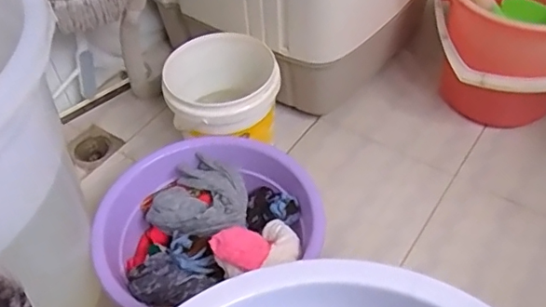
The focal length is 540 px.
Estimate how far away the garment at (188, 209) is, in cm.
87.5
